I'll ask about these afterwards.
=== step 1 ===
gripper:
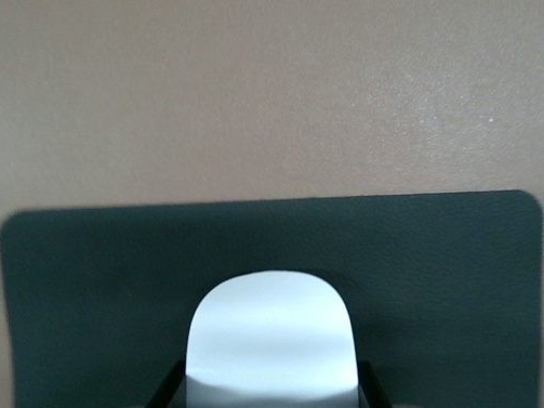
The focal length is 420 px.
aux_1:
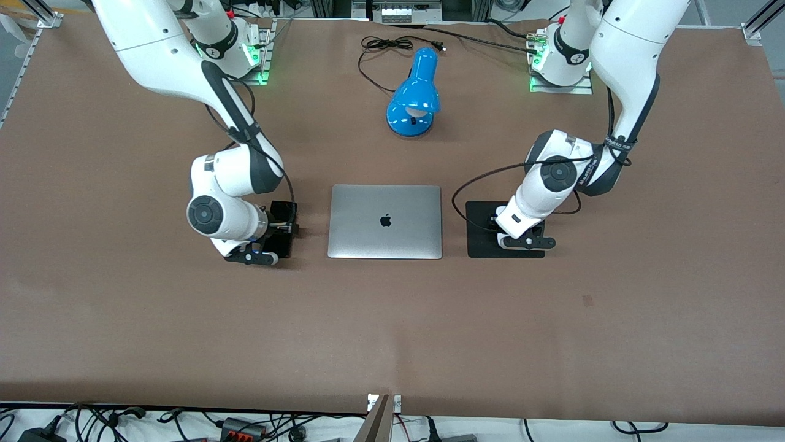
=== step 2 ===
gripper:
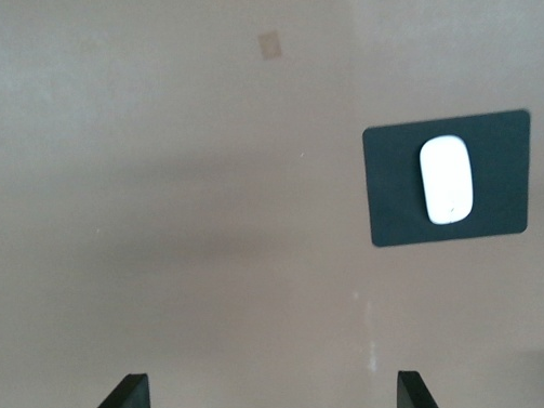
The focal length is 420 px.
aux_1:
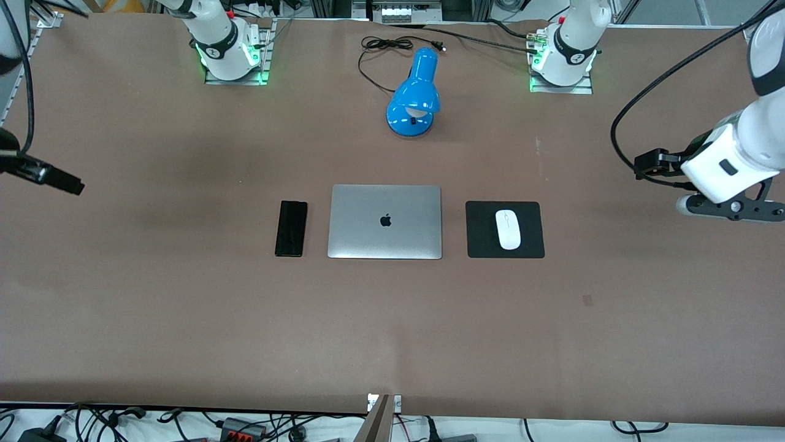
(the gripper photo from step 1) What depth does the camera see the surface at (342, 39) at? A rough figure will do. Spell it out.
Six inches.

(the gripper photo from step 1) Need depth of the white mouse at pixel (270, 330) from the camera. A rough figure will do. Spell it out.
Six inches.

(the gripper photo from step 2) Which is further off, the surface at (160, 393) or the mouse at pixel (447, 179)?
The surface at (160, 393).

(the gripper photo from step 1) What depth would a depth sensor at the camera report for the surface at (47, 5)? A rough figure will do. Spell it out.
Six inches.

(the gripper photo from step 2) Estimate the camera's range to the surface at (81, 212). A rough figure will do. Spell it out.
Twenty-four inches.

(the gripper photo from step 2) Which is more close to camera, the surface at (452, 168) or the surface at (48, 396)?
The surface at (452, 168).

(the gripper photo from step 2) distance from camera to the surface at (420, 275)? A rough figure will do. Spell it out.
Twenty-three inches.

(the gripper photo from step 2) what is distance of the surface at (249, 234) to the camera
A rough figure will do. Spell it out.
Twenty-three inches.

